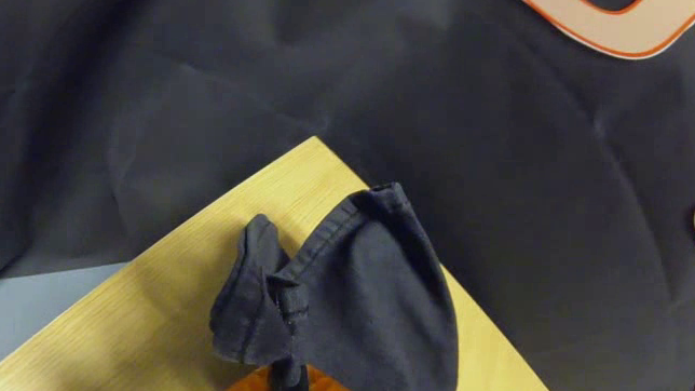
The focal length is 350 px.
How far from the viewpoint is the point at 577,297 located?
433 mm

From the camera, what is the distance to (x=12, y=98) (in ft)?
0.947

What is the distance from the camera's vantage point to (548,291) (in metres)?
0.459

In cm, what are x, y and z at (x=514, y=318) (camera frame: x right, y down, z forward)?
(29.1, 22.1, 50.3)

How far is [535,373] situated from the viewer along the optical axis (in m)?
0.499

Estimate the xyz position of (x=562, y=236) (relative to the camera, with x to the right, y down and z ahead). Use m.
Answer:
(0.315, 0.055, 0.429)

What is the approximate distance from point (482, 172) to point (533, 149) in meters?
0.084

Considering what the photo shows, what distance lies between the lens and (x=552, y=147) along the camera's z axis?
40.2cm

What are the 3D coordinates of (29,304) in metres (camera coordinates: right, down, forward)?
(-0.956, 0.356, 0.667)

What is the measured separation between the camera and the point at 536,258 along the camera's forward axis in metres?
0.460

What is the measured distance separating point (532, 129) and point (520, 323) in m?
0.352

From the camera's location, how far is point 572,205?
1.344 feet

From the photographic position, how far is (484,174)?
1.530 ft

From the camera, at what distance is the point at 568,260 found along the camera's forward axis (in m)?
0.432
